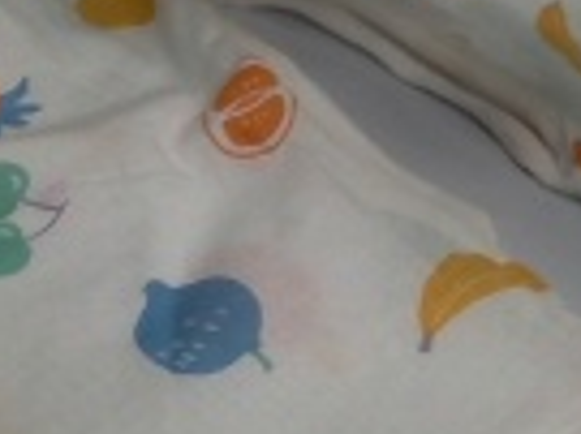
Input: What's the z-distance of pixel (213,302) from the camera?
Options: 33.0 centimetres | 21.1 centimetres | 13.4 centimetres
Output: 21.1 centimetres
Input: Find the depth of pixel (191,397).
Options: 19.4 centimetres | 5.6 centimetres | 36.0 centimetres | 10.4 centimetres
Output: 19.4 centimetres
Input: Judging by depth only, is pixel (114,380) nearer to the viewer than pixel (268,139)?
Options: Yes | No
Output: Yes
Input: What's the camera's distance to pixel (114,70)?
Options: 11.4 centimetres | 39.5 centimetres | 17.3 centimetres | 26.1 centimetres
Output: 26.1 centimetres
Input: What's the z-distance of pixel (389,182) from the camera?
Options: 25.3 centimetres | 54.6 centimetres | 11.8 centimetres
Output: 25.3 centimetres
